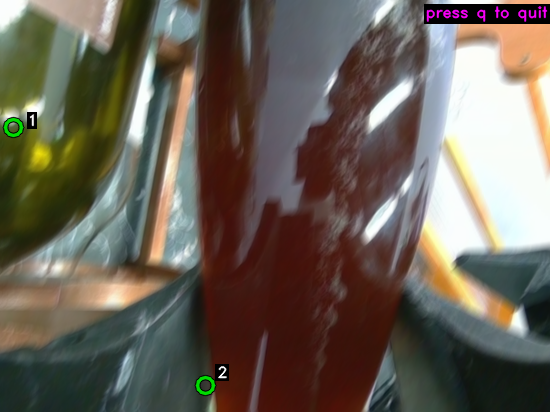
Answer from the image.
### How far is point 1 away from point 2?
approx. 7.8 cm

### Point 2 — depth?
approx. 11.0 cm

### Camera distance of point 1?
approx. 7.2 cm

